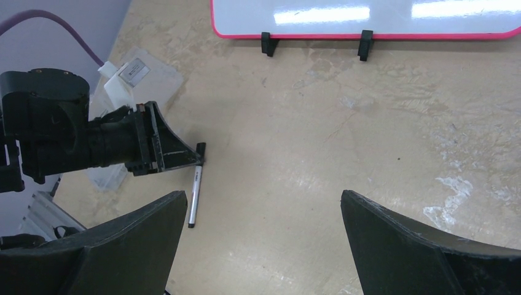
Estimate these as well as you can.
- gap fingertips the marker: 326 mm
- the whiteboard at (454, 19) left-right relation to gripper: Right
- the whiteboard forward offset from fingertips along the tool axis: 215 mm
